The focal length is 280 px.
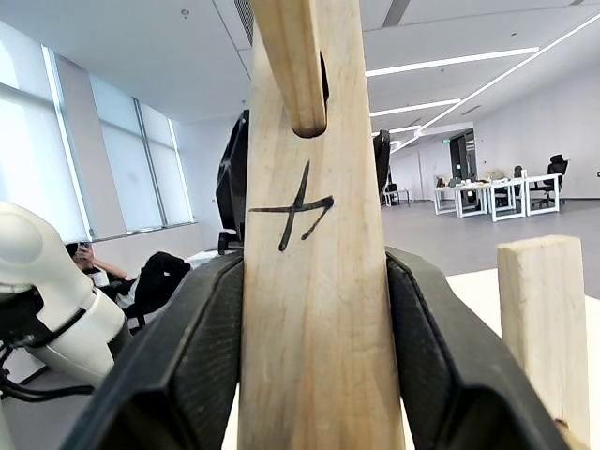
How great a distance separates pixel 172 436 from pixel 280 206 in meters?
0.061

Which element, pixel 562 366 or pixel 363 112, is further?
pixel 562 366

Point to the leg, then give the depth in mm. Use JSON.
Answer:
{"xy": [314, 281], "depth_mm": 80}

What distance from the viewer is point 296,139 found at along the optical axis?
9.2cm

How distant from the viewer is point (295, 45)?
0.065 m

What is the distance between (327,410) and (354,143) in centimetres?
7.6

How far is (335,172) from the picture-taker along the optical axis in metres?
0.088

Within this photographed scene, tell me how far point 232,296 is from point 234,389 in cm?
2.4

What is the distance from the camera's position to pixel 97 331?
275 millimetres

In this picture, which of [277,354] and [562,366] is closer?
[277,354]

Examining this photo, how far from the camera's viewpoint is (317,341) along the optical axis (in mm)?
76

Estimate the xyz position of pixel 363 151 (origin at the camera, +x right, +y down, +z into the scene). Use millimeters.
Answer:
(16, -27, 89)

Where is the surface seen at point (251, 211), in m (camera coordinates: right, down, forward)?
(-0.019, -0.009, 0.088)

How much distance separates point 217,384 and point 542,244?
165 millimetres

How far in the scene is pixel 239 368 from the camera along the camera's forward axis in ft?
0.253

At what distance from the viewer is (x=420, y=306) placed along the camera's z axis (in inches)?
2.50

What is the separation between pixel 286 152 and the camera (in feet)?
0.301

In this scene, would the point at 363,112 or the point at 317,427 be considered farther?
the point at 363,112
